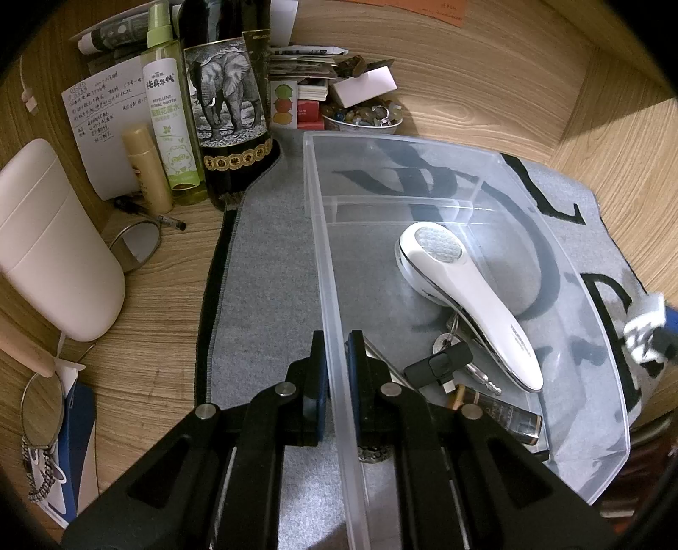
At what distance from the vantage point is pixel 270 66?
0.176 m

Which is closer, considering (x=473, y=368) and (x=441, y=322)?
(x=473, y=368)

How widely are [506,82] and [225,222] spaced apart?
1.569ft

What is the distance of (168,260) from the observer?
0.630ft

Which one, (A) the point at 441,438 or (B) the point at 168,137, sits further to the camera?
(B) the point at 168,137

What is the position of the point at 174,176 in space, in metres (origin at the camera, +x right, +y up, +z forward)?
(-0.162, 0.096, 0.204)

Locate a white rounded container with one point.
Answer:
(47, 241)

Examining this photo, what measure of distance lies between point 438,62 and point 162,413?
1.653ft

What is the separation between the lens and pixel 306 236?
197mm

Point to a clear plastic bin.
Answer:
[326, 254]

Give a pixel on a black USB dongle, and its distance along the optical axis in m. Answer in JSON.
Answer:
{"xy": [439, 365], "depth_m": 0.138}

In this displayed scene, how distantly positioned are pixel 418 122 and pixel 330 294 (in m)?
0.384

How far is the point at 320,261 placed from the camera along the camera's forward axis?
10.0cm

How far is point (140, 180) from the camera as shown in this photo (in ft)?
0.614

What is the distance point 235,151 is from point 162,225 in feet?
0.376

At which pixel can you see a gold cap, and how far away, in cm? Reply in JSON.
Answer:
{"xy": [496, 408], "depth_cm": 12.2}

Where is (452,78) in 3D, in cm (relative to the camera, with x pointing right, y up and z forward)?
(17.2, 30.1, 28.8)

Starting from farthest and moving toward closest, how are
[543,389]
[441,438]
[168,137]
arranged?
[168,137] > [543,389] > [441,438]

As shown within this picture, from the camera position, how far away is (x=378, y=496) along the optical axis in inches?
4.06

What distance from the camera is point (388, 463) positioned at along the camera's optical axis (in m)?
0.114

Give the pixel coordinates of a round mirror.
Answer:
(136, 246)

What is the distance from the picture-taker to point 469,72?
0.277 metres

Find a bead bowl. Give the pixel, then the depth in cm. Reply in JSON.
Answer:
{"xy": [365, 119], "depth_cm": 26.1}
